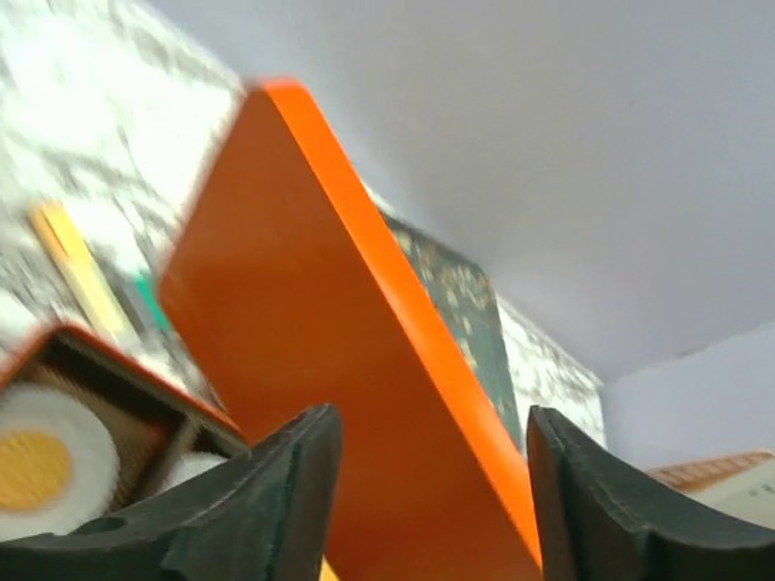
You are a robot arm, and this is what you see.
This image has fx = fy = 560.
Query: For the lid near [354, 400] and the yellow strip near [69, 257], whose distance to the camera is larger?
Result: the yellow strip
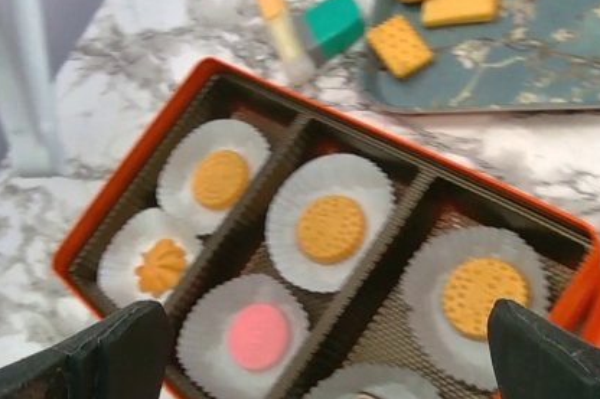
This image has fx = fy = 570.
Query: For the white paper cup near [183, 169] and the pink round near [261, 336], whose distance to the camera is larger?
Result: the white paper cup
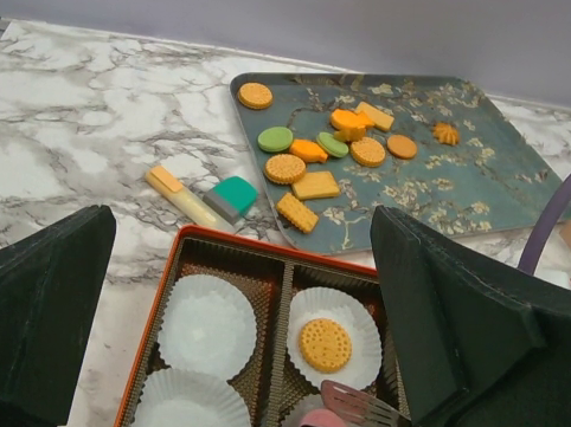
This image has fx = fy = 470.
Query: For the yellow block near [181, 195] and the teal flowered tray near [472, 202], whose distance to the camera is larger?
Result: the teal flowered tray
